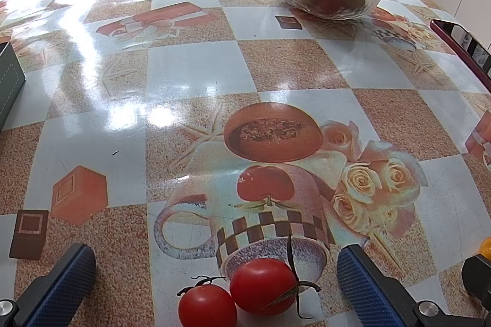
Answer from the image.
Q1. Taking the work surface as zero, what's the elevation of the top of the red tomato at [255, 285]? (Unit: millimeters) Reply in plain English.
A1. Its top is 18 mm up.

